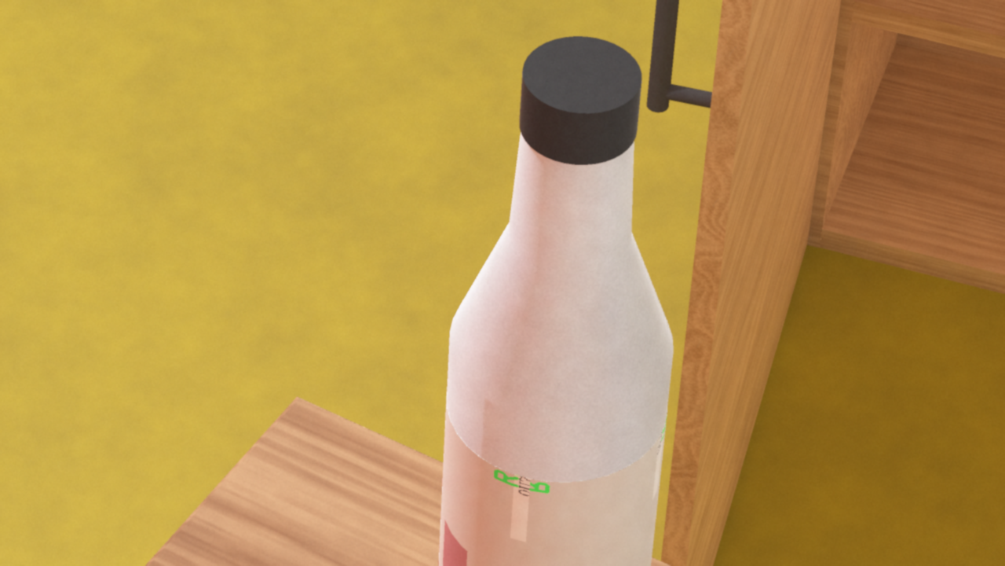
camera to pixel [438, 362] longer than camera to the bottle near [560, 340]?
Yes
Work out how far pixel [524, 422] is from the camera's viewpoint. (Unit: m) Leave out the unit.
0.95
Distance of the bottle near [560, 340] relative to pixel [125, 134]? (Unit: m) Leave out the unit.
1.45
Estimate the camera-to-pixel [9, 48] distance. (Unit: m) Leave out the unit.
2.41
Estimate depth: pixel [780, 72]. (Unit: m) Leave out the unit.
1.88
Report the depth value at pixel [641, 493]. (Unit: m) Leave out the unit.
0.98
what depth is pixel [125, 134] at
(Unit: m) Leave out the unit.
2.35
